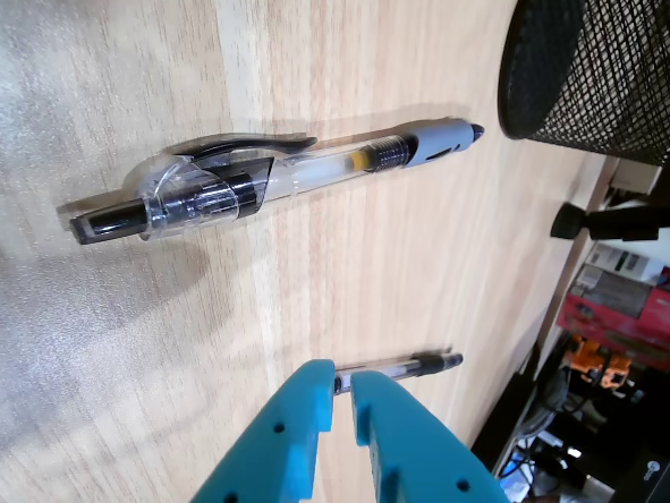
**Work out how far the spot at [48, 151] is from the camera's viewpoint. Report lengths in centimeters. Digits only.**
9.0

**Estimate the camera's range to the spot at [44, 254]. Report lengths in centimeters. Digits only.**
9.6

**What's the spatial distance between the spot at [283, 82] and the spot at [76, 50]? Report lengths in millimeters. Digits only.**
61

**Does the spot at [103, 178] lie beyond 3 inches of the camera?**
yes

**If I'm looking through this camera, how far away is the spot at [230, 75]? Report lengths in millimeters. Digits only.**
117

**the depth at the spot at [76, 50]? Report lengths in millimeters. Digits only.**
88

